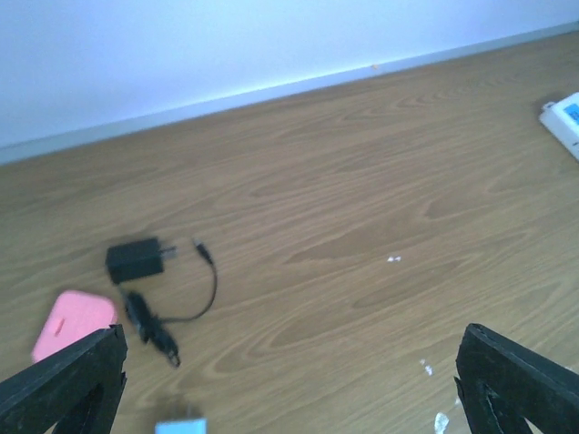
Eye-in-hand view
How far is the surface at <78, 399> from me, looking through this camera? 76 mm
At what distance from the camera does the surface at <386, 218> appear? 442 mm
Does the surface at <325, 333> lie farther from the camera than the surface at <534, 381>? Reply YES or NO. YES
